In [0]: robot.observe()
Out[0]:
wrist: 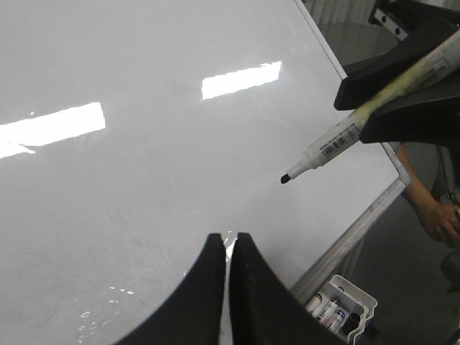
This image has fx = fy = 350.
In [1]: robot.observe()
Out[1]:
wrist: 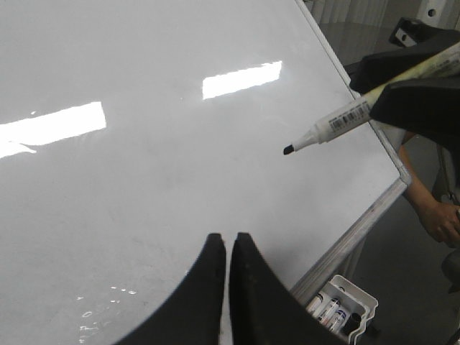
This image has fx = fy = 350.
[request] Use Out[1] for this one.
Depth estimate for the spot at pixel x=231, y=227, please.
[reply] approx. 12.2 inches
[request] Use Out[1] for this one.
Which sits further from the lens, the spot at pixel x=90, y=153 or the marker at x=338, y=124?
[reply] the spot at pixel x=90, y=153
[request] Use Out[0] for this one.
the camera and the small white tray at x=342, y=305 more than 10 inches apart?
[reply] yes
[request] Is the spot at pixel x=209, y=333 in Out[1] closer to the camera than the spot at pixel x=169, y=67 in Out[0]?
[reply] yes
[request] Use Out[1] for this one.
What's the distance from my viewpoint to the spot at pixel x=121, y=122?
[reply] approx. 11.2 inches
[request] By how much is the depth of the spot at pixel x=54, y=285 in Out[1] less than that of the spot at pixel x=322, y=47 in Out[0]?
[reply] 13.5 inches
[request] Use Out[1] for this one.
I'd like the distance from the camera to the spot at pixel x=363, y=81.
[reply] approx. 8.7 inches
